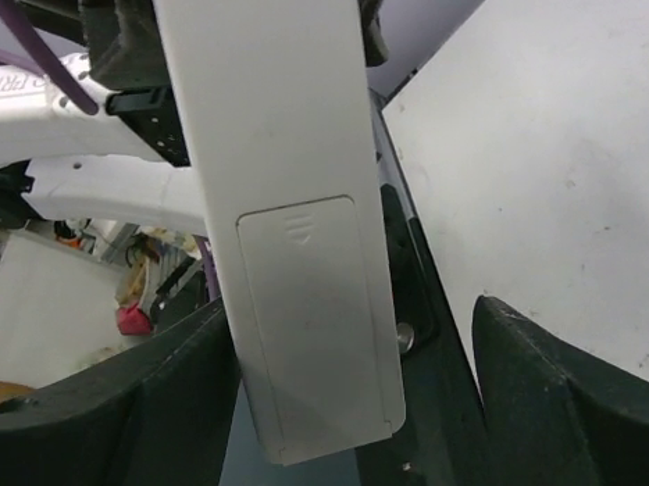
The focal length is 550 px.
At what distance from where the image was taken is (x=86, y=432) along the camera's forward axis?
6.7 centimetres

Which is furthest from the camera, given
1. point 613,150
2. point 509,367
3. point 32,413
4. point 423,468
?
point 423,468

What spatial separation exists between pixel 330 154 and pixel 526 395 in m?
0.059

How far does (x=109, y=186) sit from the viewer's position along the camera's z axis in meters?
0.445

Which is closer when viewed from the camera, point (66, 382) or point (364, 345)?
point (66, 382)

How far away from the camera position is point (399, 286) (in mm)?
508

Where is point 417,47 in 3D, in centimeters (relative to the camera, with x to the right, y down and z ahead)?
(11.9, -25.0, 69.0)

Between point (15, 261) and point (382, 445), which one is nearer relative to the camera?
point (382, 445)

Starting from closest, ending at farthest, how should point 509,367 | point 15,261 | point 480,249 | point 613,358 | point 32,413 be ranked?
point 32,413
point 509,367
point 613,358
point 480,249
point 15,261

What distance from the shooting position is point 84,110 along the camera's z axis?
12.48 inches

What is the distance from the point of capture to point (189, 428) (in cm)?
10.5

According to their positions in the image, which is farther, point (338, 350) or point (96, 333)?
point (96, 333)

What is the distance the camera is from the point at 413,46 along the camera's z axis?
2.264 ft

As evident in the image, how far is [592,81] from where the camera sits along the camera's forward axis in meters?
0.427

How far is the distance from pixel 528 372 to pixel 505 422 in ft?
0.071

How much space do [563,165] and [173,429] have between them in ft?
1.309

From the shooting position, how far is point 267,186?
10.7cm

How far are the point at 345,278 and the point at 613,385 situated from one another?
0.055 meters

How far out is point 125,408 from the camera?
0.079 metres

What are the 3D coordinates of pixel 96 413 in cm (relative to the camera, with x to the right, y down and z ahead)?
(-2.9, 2.2, 7.2)

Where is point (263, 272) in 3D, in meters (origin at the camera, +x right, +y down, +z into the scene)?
(-0.012, 0.006, 0.112)

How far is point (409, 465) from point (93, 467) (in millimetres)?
398

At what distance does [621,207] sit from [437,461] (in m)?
0.230
